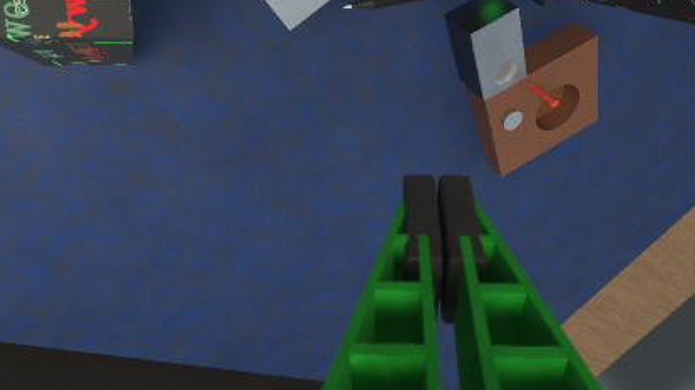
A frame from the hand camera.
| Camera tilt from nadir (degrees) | 46 |
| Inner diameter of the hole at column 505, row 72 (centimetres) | 2.1 |
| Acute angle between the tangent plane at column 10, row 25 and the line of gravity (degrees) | 60 |
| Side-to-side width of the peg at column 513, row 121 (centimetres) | 1.9 |
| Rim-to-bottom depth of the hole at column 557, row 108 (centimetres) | 2.2 |
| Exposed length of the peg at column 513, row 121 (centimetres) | 0.7 |
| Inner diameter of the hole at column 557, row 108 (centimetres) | 5.0 |
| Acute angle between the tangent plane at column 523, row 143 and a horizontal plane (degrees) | 0 |
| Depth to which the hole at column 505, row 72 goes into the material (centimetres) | 0.7 |
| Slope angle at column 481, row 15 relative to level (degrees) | 89 |
